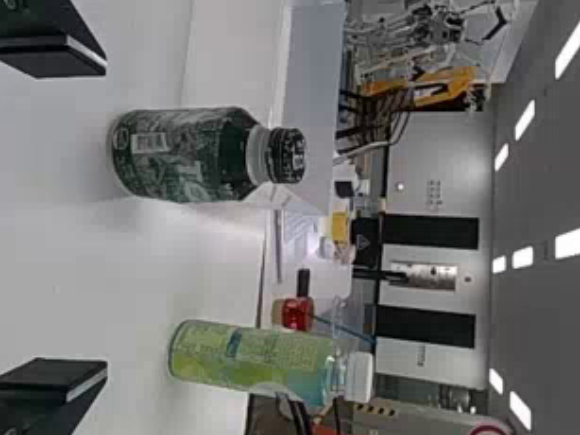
<question>Where along the depth axis is the point at (169, 46), counting from the camera?
[1] 191 millimetres
[2] 589 millimetres
[3] 336 millimetres
[4] 109 millimetres</question>
<answer>[3] 336 millimetres</answer>
<question>How far away does the point at (439, 116) sit from the point where this was shot?
[1] 5102 millimetres
[2] 2361 millimetres
[3] 3471 millimetres
[4] 7501 millimetres</question>
<answer>[4] 7501 millimetres</answer>
<question>Can you tell if the point at (456, 17) is closer to the camera than the point at (575, 258)?
[1] Yes
[2] No</question>
<answer>[1] Yes</answer>
